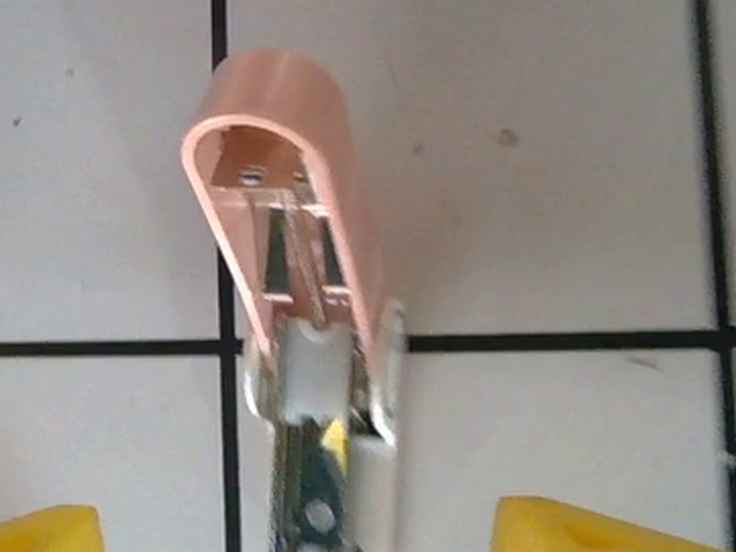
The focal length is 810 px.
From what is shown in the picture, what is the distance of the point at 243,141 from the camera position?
0.115 meters

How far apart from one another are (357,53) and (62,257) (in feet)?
0.280

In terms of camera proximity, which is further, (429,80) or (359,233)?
(429,80)

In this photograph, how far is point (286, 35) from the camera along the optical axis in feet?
0.584

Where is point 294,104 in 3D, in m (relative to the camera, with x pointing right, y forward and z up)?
(-0.010, 0.110, 0.024)

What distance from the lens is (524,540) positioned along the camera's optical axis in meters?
0.083

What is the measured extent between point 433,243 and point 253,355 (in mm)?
44

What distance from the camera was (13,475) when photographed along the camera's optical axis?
0.190m

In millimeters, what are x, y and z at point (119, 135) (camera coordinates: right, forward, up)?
(-59, 186, 34)

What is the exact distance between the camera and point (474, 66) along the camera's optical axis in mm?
169

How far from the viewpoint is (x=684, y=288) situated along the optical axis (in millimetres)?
160

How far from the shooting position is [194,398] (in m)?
0.180

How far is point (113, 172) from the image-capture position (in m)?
0.186

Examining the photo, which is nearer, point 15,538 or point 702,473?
point 15,538

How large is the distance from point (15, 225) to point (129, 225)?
32 millimetres

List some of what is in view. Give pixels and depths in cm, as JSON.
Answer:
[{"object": "stapler", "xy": [308, 365], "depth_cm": 15.0}]

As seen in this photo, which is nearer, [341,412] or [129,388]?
[341,412]
